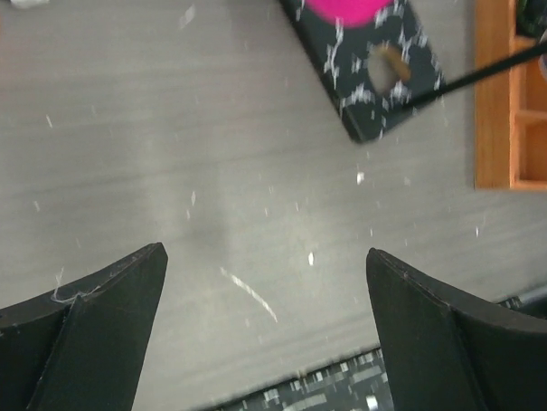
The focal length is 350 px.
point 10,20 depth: 294 mm
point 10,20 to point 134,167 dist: 154 mm
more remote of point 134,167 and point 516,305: point 516,305
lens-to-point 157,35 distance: 331 mm
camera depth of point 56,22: 304 mm
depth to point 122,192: 319 mm
